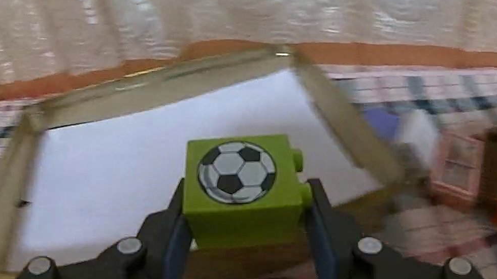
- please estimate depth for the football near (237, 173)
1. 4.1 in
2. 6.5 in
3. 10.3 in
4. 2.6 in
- 1
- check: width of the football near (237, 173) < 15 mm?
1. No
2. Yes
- 1
